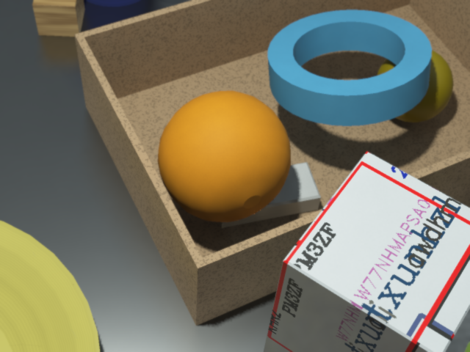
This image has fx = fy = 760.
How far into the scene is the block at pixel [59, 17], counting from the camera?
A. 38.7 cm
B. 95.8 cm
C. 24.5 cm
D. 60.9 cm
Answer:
D. 60.9 cm
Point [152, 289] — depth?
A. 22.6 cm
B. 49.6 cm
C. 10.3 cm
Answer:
B. 49.6 cm
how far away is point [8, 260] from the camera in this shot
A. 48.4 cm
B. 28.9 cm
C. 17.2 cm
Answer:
A. 48.4 cm
